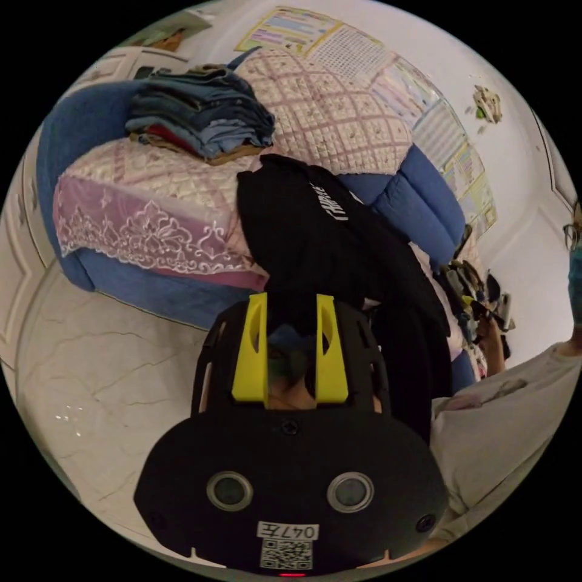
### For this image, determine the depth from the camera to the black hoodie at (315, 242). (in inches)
18.6 in.

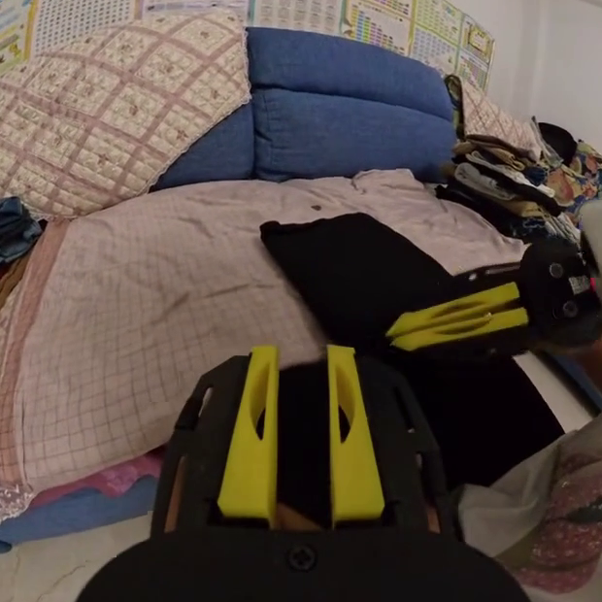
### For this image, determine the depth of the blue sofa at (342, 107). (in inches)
52.8 in.

